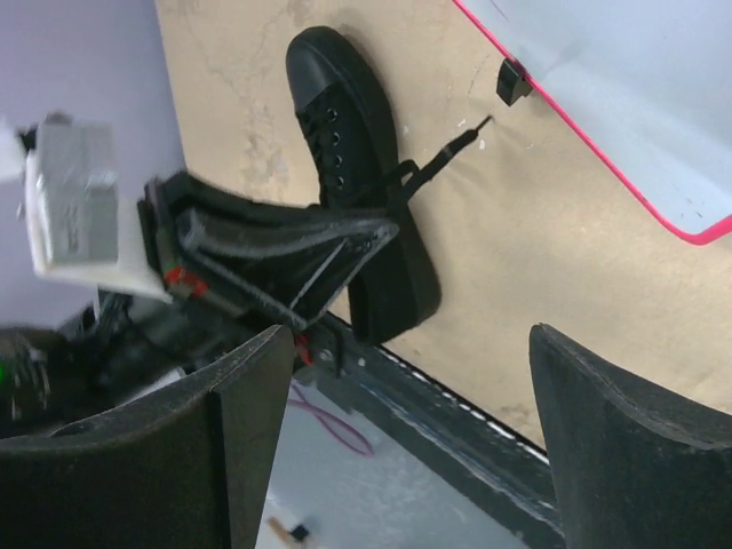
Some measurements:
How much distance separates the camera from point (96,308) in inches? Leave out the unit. 10.4
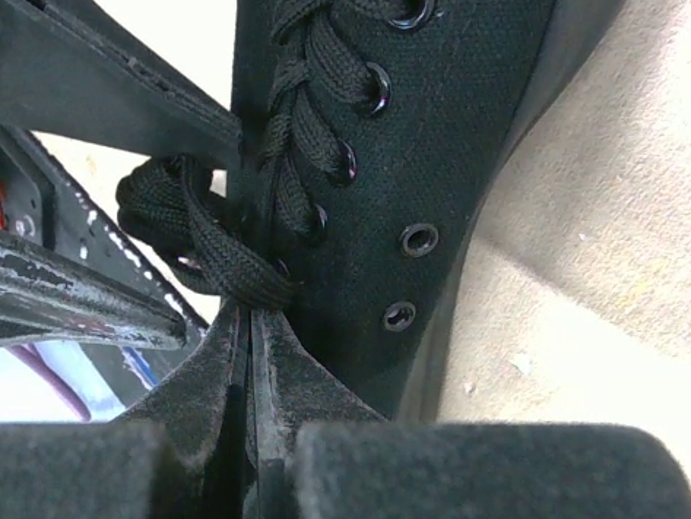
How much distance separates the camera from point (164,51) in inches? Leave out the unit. 9.1
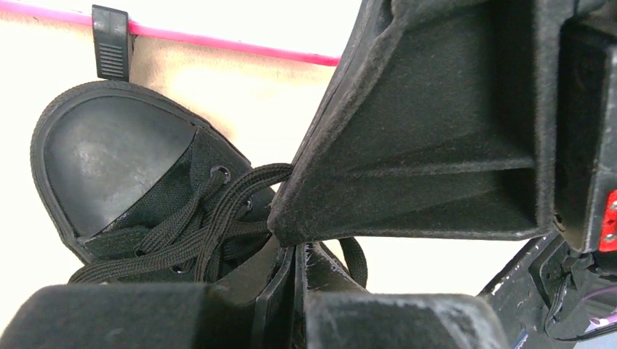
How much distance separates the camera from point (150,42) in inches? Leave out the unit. 6.7
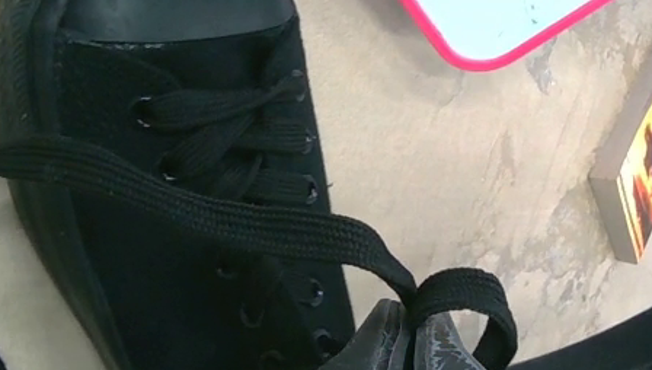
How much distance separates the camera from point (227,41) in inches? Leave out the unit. 7.3
